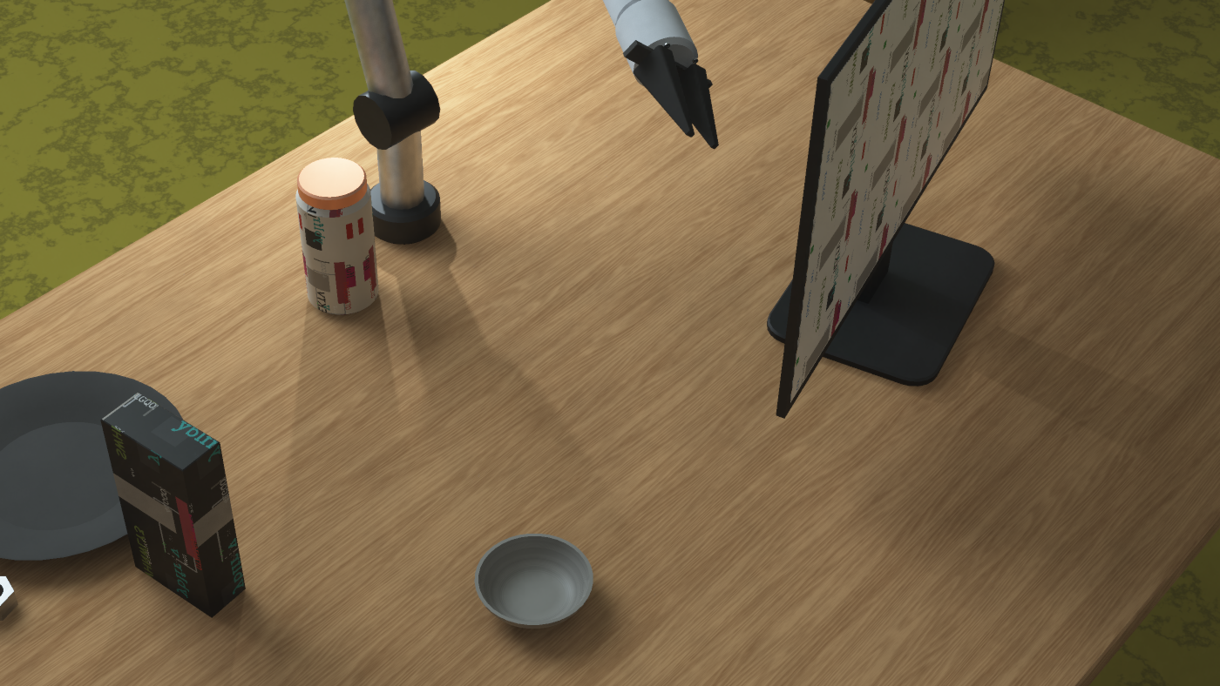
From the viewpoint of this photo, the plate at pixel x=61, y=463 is 1.56 metres away.
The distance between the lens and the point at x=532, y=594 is 1.46 metres.
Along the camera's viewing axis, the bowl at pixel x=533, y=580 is 1.47 metres out.
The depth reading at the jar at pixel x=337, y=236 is 1.64 metres.
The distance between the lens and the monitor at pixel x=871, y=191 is 1.53 metres.
